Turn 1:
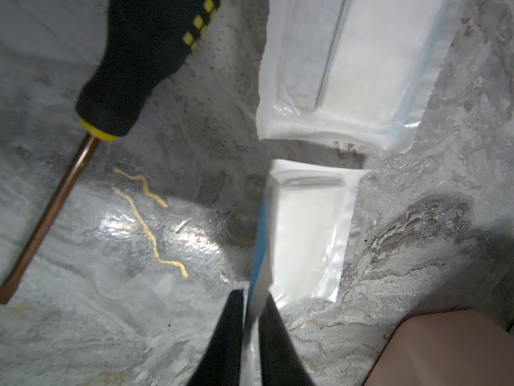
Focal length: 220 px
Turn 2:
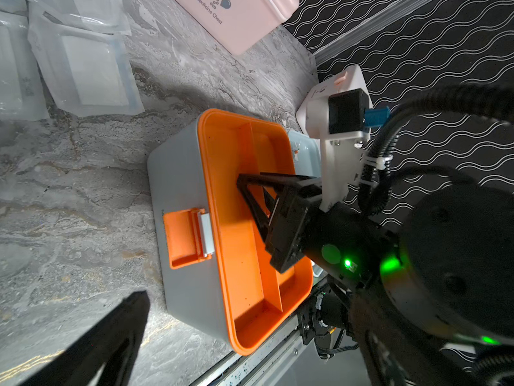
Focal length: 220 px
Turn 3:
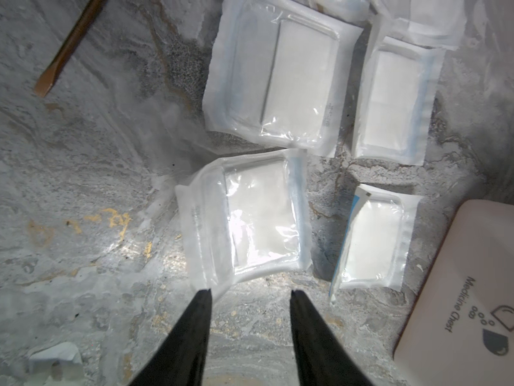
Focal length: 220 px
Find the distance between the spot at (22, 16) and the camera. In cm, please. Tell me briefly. The depth is 11.3 cm.
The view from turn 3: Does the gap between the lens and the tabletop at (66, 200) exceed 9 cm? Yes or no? Yes
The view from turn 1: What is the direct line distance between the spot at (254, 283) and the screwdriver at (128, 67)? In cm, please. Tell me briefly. It comes to 9.0 cm.
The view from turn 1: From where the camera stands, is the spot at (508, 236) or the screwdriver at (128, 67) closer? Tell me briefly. The screwdriver at (128, 67), by the look of it.
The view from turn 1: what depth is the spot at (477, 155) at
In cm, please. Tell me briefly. The depth is 17.1 cm.
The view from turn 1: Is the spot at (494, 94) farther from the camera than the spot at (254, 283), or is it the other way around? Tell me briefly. The spot at (494, 94) is the more distant one.
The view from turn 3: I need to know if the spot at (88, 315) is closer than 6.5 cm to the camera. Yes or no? No
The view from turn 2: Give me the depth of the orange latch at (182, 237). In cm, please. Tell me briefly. Maybe 18.2 cm.
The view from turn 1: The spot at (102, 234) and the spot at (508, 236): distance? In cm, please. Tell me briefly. Roughly 37.3 cm in a straight line.
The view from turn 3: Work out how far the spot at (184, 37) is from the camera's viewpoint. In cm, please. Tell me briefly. Looks like 13.8 cm.
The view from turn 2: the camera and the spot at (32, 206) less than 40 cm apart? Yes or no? Yes
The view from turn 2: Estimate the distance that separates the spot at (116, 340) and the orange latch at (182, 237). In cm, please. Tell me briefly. About 10.7 cm apart.
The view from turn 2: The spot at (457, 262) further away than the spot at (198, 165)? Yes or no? No
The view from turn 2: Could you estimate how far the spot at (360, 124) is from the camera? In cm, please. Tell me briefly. Around 17.2 cm.
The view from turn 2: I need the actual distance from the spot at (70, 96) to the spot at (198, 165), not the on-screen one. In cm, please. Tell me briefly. ~16.0 cm
